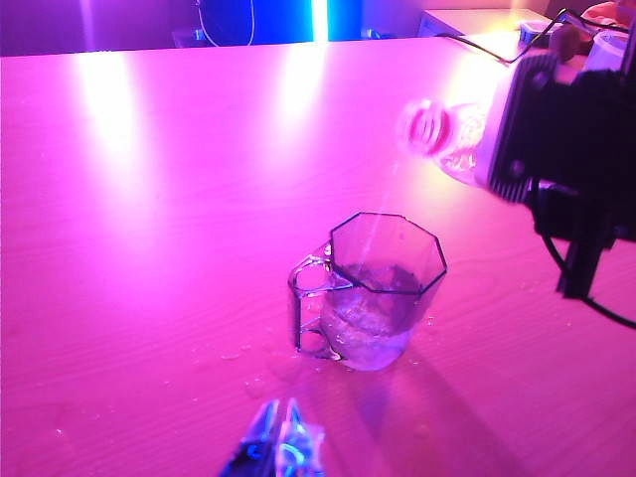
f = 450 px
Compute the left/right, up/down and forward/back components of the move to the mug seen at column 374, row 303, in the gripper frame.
Right: 3.8 centimetres, down: 9.4 centimetres and forward: 16.5 centimetres
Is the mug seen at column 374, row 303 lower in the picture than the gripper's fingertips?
No
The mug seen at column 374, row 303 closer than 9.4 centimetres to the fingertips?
No
